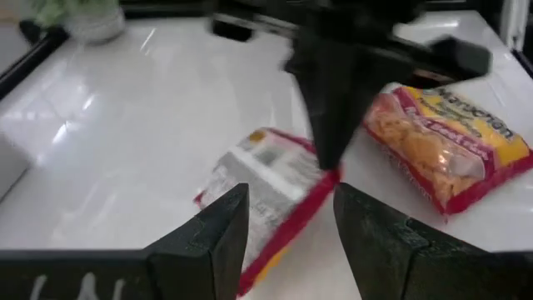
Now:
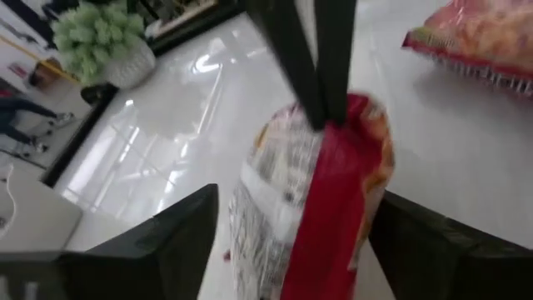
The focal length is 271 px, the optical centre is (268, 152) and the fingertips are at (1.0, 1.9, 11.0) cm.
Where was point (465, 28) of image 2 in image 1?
[380, 121]
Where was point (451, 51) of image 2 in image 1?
[371, 129]
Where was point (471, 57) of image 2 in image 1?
[379, 138]
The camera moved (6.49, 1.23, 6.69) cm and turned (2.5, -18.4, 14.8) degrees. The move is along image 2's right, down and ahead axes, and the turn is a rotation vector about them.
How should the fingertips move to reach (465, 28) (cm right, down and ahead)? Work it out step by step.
In image 1: (380, 121)
Lens distortion: small
With the camera's turn undone = (380, 121) rotated by (-2.5, 18.4, -14.8) degrees = (486, 82)
Disparity in y = 82 - 28 = 54 px
Pixels from centre = 82 - 152 = -70 px
Depth = (focal length * move down - pixels from centre * move ahead) / disparity = (271 * 1.23 - (-70) * 6.69) / 54 = (333.33 - (-468.3)) / 54 = 801.63 / 54 = 14.8 cm
Right of the camera ~ 10.9 cm
Down from the camera ~ -6.9 cm
Offset = (right, down, depth) - fingertips = (10.9, -6.9, 14.8) - (1.0, 1.9, 11.0) = (9.9, -8.8, 3.8) cm
Between the fingers? no
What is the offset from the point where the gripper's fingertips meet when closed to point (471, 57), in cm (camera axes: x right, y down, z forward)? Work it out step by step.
In image 1: (379, 138)
Lens distortion: small
With the camera's turn undone = (379, 138) rotated by (-2.5, 18.4, -14.8) degrees = (491, 102)
Disparity in y = 102 - 57 = 45 px
Pixels from centre = 102 - 152 = -50 px
Depth = (focal length * move down - pixels from centre * move ahead) / disparity = (271 * 1.23 - (-50) * 6.69) / 45 = (333.33 - (-334.5)) / 45 = 667.83 / 45 = 14.8 cm
Right of the camera ~ 11.3 cm
Down from the camera ~ -5.2 cm
Offset = (right, down, depth) - fingertips = (11.3, -5.2, 14.8) - (1.0, 1.9, 11.0) = (10.3, -7.1, 3.8) cm
Between the fingers? no
